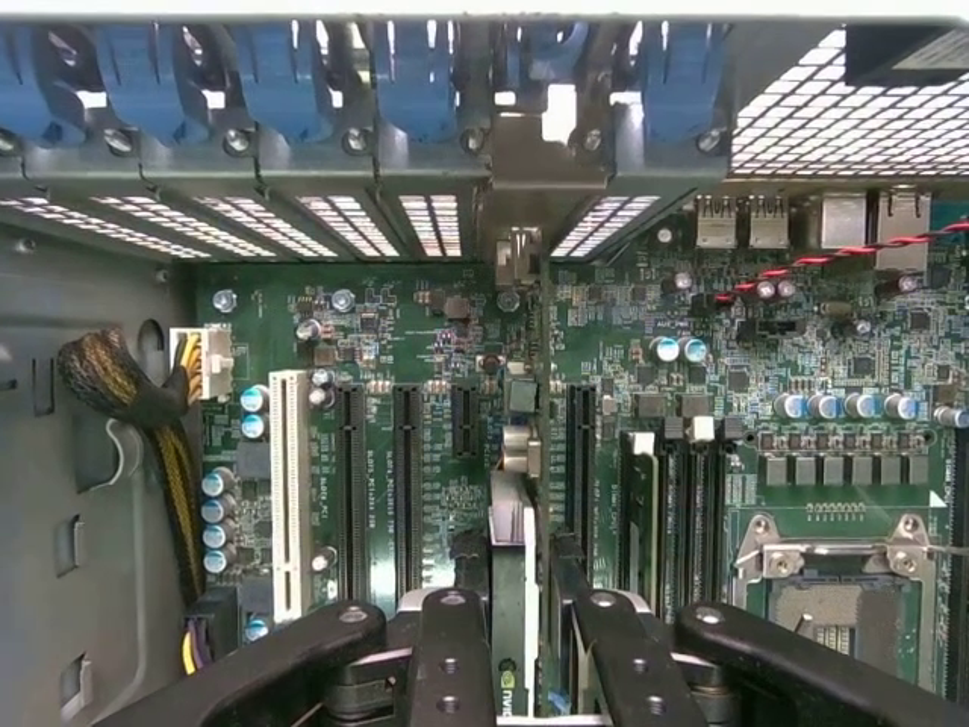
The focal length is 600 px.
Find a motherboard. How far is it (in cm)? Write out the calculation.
Location: (745, 447)
Endpoints: (204, 407), (954, 464)
Span in the image = √((954 - 204)² + (464 - 407)²) = 752 px
True span ≈ 27.7 cm
Distance from the camera = focal length · true span / span in the image = 600 · 27.7 / 752 = 22.1 cm
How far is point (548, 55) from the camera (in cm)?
9.3
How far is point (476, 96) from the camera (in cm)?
10.3
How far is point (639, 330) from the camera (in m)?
0.215
